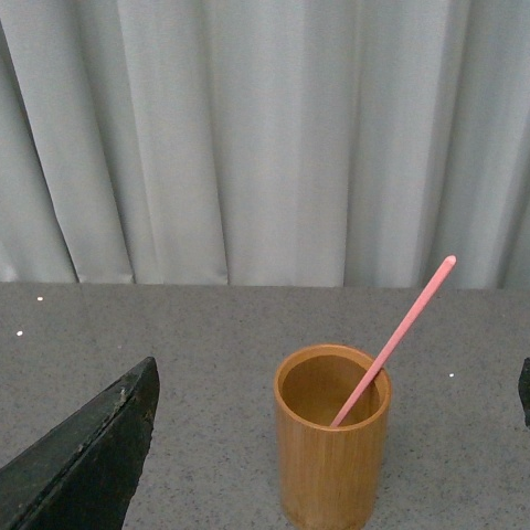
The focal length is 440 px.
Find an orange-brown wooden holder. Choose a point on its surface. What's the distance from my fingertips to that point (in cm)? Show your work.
Where the fingertips would meet: pixel (328, 369), depth ≈ 10.0 cm
Orange-brown wooden holder: pixel (329, 464), depth ≈ 29.3 cm
Ahead = object depth - fingertip depth = 29.3 - 10.0 = 19.3 cm
Right of the fingertips ≈ 1.6 cm
Down from the fingertips ≈ 10.7 cm
Total distance = √(ahead² + right² + down²) = √(19.3² + 1.6² + 10.7²) = 22.1 cm
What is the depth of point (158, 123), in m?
0.52
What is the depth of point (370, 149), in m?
0.58
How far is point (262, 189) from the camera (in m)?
0.59
